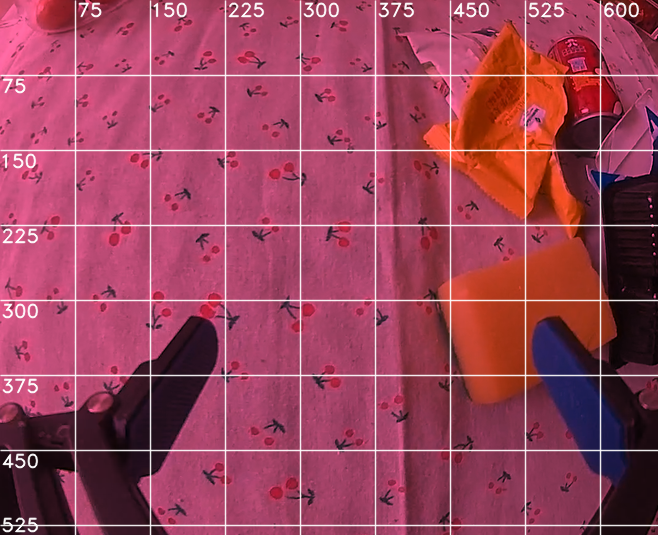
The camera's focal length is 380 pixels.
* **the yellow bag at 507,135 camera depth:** 20.0 cm.
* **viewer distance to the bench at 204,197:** 18.1 cm.
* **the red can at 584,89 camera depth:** 19.0 cm.
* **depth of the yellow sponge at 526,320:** 15.2 cm.
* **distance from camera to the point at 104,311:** 15.9 cm.
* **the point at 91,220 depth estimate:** 16.9 cm.
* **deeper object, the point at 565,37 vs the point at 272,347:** The point at 565,37.
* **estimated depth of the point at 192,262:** 17.1 cm.
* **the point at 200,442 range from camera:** 14.9 cm.
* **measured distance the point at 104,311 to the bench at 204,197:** 7.6 cm.
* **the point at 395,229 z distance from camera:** 18.5 cm.
